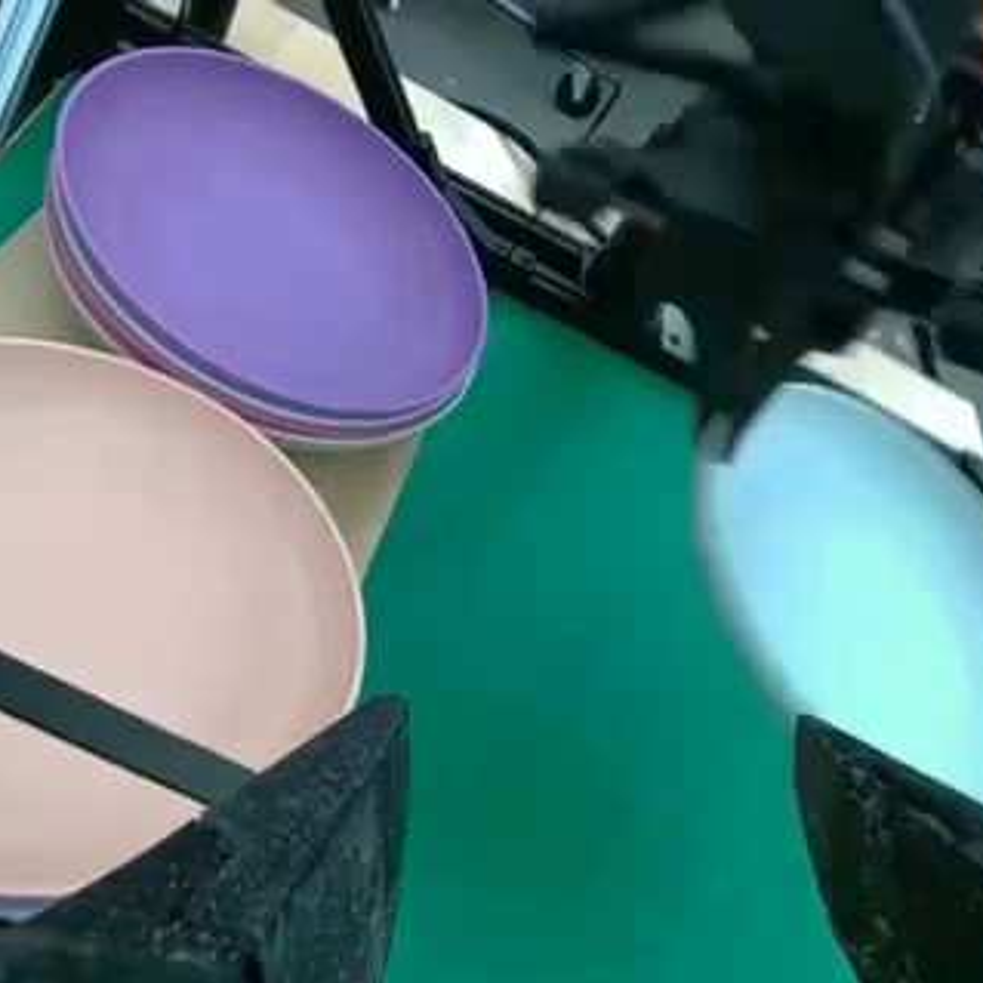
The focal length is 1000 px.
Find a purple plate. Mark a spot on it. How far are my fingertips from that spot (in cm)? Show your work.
Where the fingertips would meet: pixel (590, 732), depth ≈ 10.9 cm
Purple plate: pixel (263, 229), depth ≈ 43.5 cm
Forward = object depth - fingertip depth = 43.5 - 10.9 = 32.6 cm
Right of the fingertips ≈ -11.1 cm
Down from the fingertips ≈ -16.4 cm
Straight-line distance = sqrt(forward^2 + right^2 + down^2) = sqrt(32.6^2 + (-11.1)^2 + (-16.4)^2) = 38.1 cm
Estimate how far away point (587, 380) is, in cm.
63.2
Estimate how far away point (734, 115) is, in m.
0.32
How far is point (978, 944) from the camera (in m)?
0.07
